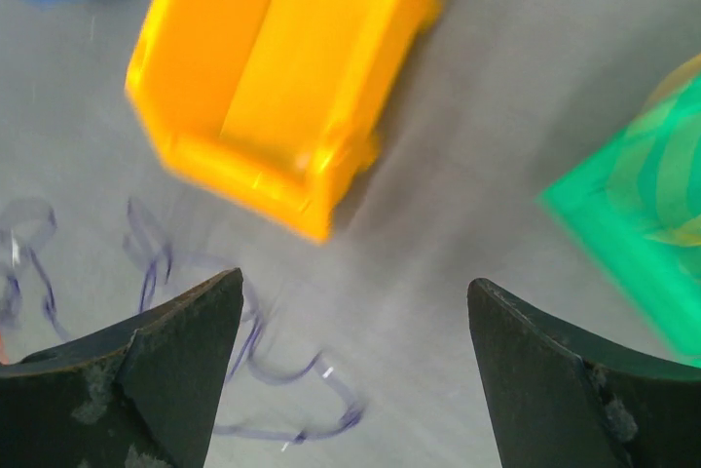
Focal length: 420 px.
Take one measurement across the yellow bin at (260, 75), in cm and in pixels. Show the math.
True span ≈ 12.7 cm
Edges: (145, 20), (376, 121)
Apparent span = √((376 − 145)² + (121 − 20)²) = 252 px
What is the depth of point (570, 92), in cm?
23.3
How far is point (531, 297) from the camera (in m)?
0.244
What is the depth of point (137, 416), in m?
0.081
